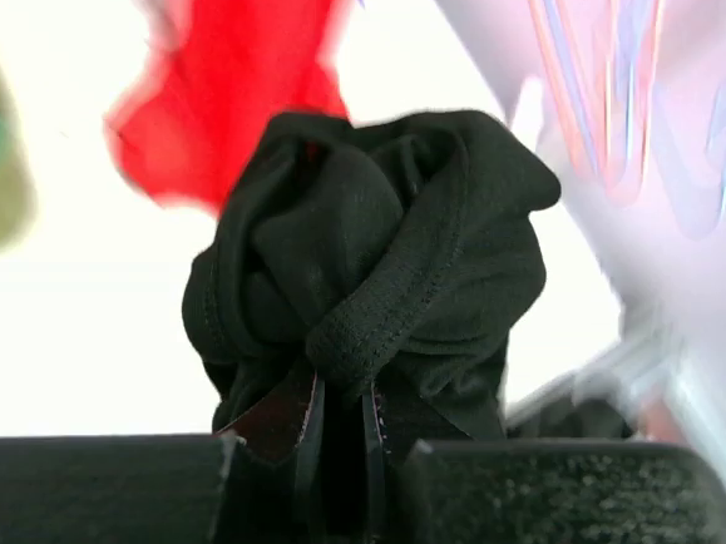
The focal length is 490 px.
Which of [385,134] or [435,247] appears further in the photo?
[385,134]

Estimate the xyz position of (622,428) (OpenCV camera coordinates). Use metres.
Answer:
(0.269, 0.162, 0.506)

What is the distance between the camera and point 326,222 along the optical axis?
125mm

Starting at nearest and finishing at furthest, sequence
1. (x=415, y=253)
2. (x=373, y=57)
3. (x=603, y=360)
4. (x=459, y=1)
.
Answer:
(x=415, y=253), (x=603, y=360), (x=373, y=57), (x=459, y=1)

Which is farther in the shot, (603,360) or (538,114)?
(538,114)

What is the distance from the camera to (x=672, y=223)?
2.220 feet

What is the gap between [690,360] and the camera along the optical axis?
717 millimetres

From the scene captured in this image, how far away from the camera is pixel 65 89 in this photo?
573mm

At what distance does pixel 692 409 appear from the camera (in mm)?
722

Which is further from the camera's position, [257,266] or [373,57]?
[373,57]

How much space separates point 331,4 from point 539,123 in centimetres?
49.0

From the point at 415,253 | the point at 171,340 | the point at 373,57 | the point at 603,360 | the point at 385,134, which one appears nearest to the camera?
the point at 415,253

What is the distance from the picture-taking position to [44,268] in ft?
1.632

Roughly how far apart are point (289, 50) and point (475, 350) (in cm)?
41.9

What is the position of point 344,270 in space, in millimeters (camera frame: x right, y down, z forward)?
(-5, 0, 118)

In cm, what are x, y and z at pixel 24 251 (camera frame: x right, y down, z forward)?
(-34.9, -2.1, 49.6)

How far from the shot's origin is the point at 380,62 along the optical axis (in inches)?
29.96

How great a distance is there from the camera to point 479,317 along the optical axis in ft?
0.438

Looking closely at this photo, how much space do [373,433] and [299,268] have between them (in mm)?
55

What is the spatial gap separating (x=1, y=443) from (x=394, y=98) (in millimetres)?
764

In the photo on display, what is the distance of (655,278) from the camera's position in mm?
721

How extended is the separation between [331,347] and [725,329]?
2.451 ft

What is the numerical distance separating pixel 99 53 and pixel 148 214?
0.740ft
